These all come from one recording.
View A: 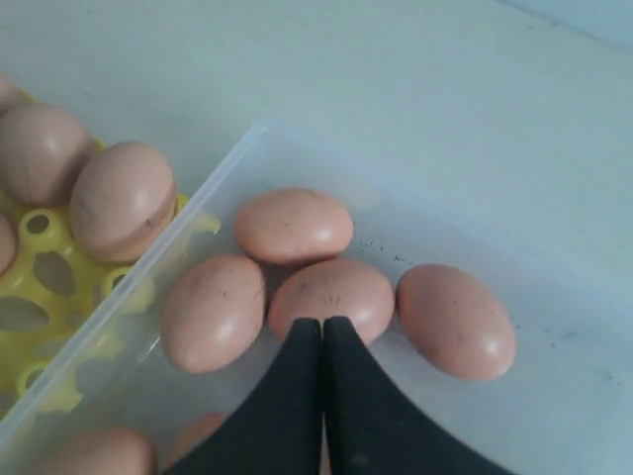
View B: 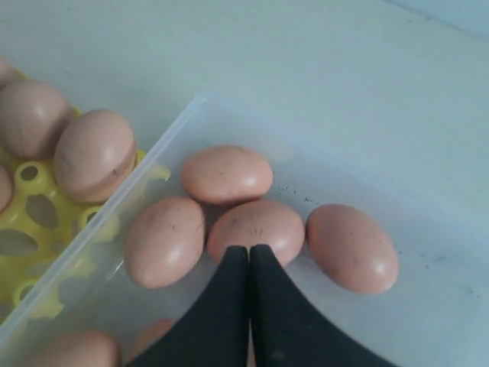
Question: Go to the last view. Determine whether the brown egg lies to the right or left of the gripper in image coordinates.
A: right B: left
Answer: A: right

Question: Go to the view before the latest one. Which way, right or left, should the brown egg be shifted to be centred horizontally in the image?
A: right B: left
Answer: B: left

